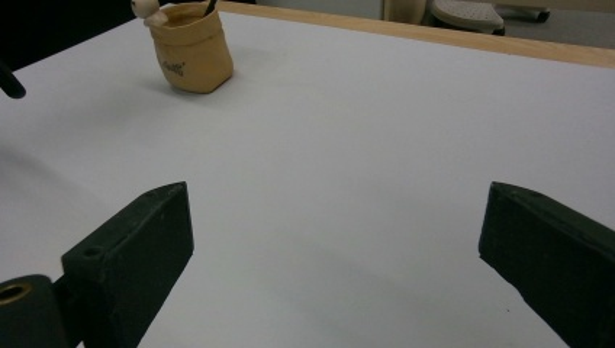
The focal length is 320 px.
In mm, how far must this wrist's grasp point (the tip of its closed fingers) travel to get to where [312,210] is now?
120

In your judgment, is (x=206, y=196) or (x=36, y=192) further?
(x=36, y=192)

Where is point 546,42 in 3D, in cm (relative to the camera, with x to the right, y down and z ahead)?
(30.9, -16.9, 40.4)

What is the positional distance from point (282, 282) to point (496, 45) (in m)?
0.414

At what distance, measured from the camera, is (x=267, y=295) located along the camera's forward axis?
189 mm

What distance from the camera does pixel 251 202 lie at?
242mm

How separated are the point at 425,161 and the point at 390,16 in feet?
4.675

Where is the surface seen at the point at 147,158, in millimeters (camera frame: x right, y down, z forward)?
(-148, -14, 291)

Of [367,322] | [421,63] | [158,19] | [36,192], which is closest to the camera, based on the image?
[367,322]

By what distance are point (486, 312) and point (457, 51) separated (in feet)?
1.021

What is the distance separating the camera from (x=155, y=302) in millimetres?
71

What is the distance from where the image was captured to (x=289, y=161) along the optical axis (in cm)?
26.9

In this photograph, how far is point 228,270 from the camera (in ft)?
0.669

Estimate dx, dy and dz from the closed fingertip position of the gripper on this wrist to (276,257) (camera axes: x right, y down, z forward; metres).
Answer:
(-0.029, 0.048, 0.095)

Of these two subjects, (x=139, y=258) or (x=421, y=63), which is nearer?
(x=139, y=258)

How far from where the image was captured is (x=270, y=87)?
35.7 centimetres

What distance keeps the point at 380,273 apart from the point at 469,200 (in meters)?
0.087

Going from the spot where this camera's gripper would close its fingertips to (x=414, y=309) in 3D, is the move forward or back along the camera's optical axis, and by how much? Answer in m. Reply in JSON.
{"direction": "forward", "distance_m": 0.063}

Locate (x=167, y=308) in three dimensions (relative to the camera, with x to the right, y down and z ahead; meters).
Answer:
(-0.084, 0.082, 0.190)

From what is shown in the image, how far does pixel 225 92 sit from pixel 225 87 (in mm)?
10

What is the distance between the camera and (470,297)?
0.176 m

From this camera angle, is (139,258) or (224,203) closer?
(139,258)

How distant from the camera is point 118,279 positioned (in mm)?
59

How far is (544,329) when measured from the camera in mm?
161

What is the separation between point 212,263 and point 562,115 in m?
0.315

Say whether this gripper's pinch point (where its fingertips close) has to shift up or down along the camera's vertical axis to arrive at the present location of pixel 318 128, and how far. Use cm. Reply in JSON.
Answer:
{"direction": "up", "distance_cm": 4.9}

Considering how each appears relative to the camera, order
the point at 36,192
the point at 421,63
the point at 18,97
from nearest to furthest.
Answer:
the point at 18,97
the point at 36,192
the point at 421,63
